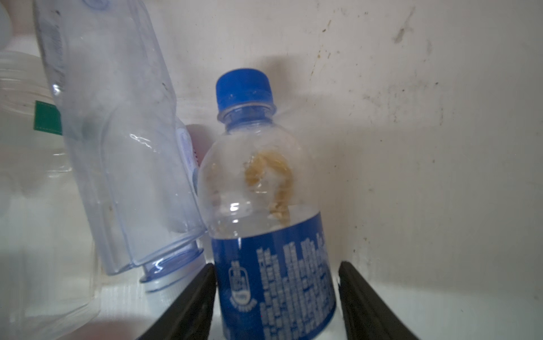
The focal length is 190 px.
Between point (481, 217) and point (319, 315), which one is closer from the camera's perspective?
point (319, 315)

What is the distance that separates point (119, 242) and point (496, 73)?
221mm

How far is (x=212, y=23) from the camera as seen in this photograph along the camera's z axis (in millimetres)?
130

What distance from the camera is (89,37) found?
3.77 inches

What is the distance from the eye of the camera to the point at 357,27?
0.12m

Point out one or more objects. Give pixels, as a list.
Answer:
- blue-capped bottle (264,182)

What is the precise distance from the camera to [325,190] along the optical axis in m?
0.12

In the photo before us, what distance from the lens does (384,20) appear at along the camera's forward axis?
11.6 cm

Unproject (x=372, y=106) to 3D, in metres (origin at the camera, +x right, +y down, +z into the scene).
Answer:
(0.058, -0.034, 0.118)

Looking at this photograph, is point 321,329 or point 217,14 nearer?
point 321,329

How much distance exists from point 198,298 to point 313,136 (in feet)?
0.32

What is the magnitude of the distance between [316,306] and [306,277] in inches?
0.45

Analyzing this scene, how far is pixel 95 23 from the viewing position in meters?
0.10

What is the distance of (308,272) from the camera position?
75mm

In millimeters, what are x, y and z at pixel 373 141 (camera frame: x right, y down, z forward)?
(58, -14, 118)

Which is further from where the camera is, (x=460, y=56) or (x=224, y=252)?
(x=460, y=56)

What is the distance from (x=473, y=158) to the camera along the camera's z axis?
0.362 ft

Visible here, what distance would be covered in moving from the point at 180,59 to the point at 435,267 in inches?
8.19
